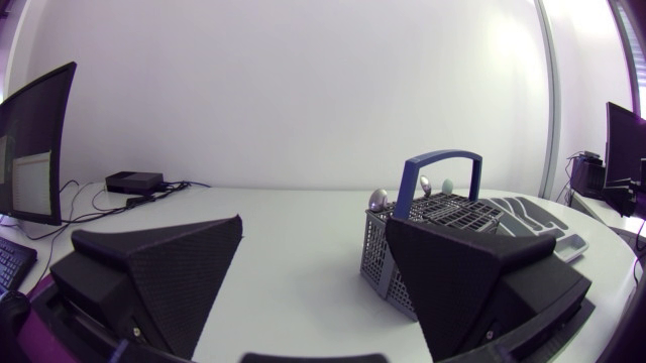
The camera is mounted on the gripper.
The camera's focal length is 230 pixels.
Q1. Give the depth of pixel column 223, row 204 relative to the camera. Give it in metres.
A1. ~0.642 metres

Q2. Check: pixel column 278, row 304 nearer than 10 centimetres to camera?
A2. no

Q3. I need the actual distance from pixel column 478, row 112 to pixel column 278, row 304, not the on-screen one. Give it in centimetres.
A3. ~101.6 centimetres

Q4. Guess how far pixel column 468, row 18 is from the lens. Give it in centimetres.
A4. ~69.4 centimetres

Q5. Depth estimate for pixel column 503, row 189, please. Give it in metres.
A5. ~0.871 metres

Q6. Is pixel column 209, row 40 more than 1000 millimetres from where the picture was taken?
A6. no

